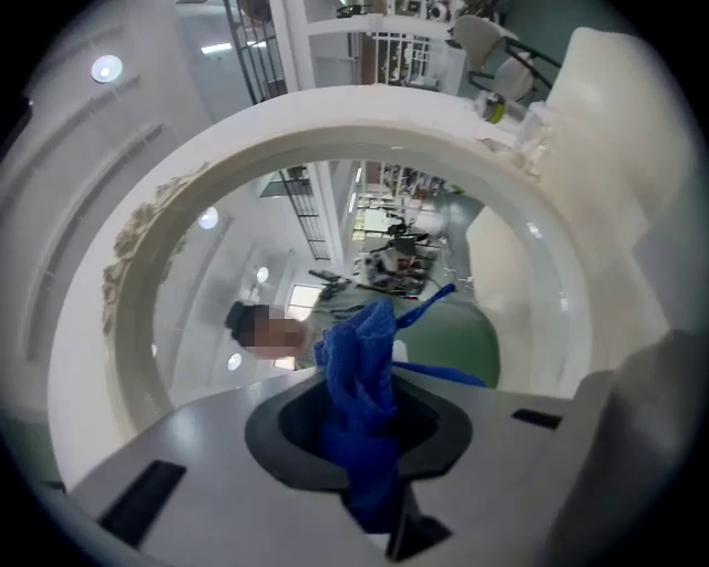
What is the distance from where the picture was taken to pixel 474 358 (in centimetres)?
39.6

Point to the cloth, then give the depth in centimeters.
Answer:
(360,378), 8.7 centimeters

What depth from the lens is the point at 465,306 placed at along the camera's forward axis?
1.706 ft

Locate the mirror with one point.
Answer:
[334,223]

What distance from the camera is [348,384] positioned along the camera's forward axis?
8.4 cm

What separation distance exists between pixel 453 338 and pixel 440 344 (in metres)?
0.049

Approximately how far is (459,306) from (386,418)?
0.566 meters

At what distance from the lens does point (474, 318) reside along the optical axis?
1.560 feet

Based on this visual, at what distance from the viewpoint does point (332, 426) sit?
0.258 feet

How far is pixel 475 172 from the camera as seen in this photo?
189 millimetres

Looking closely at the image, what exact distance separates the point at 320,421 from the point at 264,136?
37.6cm

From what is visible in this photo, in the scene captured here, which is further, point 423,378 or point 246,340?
point 246,340

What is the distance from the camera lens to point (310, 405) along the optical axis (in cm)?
7.6

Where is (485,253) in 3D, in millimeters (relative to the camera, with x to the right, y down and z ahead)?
(479, -111, 512)

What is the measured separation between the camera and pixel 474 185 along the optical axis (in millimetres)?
204

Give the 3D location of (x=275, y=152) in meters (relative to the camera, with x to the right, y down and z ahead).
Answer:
(-0.131, -0.220, 0.224)

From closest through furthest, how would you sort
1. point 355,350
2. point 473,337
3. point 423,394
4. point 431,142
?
point 423,394
point 355,350
point 431,142
point 473,337

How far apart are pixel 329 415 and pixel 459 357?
0.468 metres
